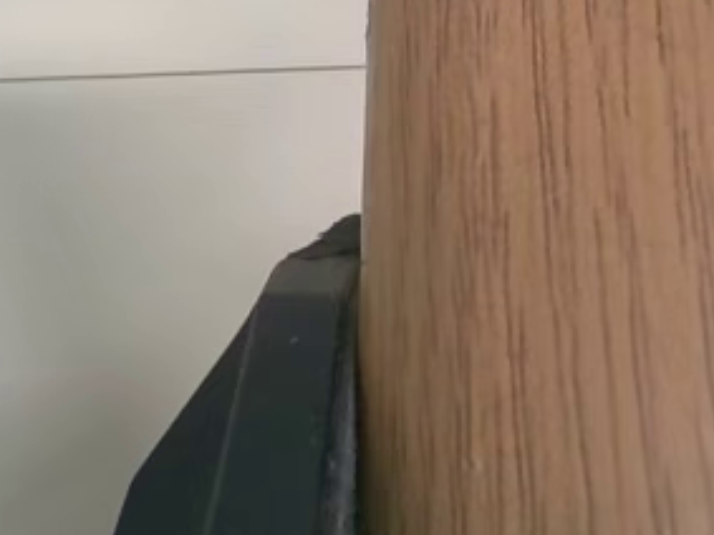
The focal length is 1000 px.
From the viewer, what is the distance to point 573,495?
6.4cm

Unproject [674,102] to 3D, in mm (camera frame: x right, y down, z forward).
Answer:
(23, -12, 70)

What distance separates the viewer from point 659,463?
0.210 ft

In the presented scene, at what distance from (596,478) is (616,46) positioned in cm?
3.1

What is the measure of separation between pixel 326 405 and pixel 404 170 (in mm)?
18

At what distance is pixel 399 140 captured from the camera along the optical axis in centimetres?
7.6

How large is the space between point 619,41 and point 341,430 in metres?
0.035

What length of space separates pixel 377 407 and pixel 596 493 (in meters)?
0.017

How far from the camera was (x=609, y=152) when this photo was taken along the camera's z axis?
70 millimetres

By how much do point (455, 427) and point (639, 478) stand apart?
12 mm

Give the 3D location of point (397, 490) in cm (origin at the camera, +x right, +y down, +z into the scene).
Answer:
(0.3, 1.5, 7.0)

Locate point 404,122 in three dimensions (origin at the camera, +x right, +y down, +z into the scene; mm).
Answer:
(4, -11, 76)

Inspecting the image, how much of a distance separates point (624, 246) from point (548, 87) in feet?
0.043

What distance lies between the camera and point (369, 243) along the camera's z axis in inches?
3.10

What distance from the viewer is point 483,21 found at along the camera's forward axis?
0.074 metres

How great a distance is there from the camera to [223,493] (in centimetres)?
6.5

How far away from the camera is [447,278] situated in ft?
0.229

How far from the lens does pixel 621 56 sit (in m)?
0.072
